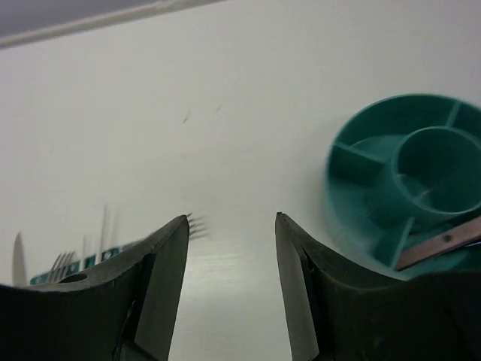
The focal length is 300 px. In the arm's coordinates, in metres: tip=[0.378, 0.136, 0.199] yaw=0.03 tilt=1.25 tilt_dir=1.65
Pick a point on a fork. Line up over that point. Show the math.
Fork: at (58, 270)
Going straight down, the gripper lands at: (268, 261)
Gap right in the image: about -0.238 m
Gap up in the image: about -0.004 m
Image right, in the arm's axes = (cos(yaw), sin(yaw)) = (cos(0.03), sin(0.03)) = (1.000, 0.030)
Image up, in the arm's axes = (-sin(yaw), cos(yaw)) = (-0.030, 1.000)
Move = gap right * image right + gap up * image up = -0.238 * (1.000, 0.030) + (-0.004) * (-0.030, 1.000) = (-0.238, -0.011) m
Goal = tip + move = (0.378, 0.136) + (-0.238, -0.011) = (0.140, 0.125) m
Length of the move = sqrt((-0.238)^2 + (-0.011)^2) = 0.238 m
Lined up already (within 0.02 m)? 0.238 >= 0.02, so no
